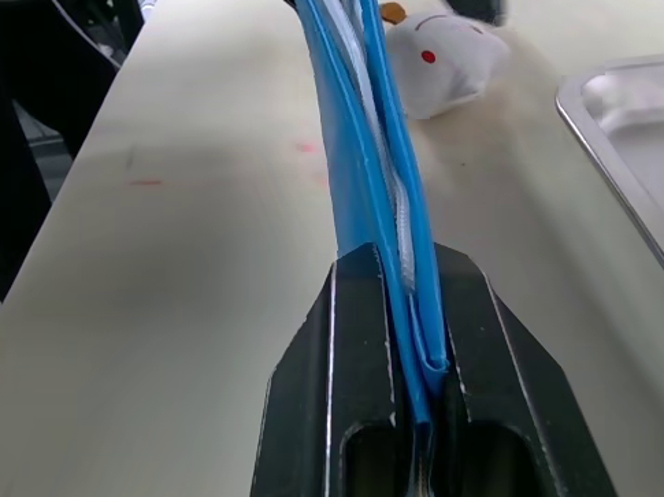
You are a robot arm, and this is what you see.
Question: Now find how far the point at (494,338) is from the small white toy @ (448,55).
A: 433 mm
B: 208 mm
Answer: B

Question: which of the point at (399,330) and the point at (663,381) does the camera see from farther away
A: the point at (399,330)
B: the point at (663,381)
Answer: B

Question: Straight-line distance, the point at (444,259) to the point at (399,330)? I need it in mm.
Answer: 18 mm.

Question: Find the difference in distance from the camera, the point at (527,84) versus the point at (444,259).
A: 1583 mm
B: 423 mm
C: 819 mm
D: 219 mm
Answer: D

